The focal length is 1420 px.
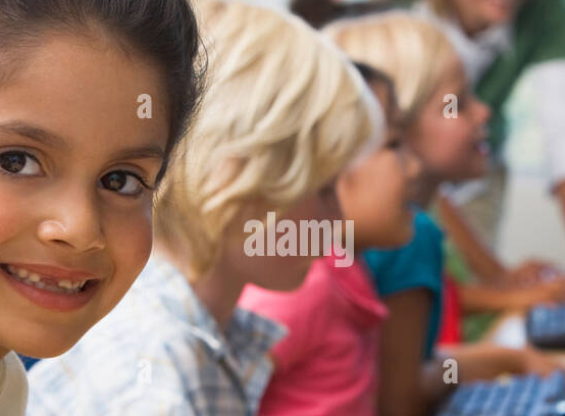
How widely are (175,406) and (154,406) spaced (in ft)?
0.06

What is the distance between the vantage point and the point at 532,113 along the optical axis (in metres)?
4.00

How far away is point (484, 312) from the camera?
2.94 m

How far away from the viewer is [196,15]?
3.00ft

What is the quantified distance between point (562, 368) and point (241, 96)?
98cm

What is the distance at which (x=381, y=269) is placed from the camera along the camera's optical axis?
207cm

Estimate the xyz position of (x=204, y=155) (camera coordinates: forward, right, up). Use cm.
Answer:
(140, -8, 5)

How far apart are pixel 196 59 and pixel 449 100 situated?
4.75 feet

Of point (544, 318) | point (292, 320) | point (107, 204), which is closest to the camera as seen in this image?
point (107, 204)

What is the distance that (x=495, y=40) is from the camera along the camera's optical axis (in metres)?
2.91

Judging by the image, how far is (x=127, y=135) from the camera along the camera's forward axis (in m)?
0.78

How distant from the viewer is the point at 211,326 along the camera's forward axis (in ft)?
4.43

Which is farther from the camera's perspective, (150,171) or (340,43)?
(340,43)

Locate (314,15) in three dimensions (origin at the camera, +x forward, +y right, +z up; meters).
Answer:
(2.14, 0.05, 0.29)

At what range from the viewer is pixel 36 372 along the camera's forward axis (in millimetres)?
1255

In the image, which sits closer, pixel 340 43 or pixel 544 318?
pixel 340 43

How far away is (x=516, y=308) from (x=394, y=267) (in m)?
0.90

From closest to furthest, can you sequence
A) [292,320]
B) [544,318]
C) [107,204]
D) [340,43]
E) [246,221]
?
[107,204], [246,221], [292,320], [340,43], [544,318]

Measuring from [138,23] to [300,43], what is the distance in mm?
672

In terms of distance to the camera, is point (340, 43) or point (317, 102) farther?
point (340, 43)

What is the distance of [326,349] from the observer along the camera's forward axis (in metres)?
1.78

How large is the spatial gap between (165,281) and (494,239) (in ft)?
6.54

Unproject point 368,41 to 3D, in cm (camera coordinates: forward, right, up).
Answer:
(218, 13, 25)
